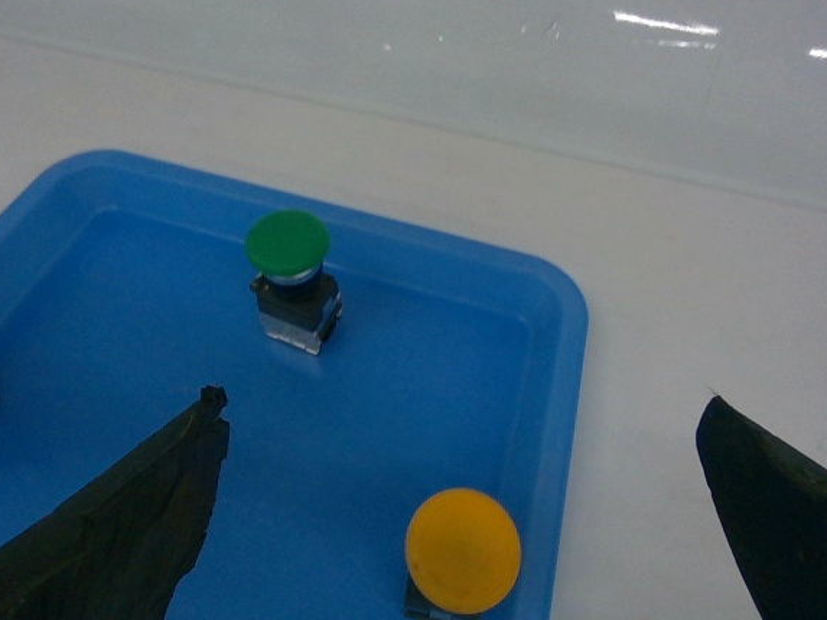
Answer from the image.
- the green-capped button near (287, 247) width (real): 4 centimetres
- the yellow button near (461, 552) to the green-capped button near (287, 247) straight line: 15 centimetres
- nearest pick (the yellow button near (461, 552), the green-capped button near (287, 247)): the yellow button
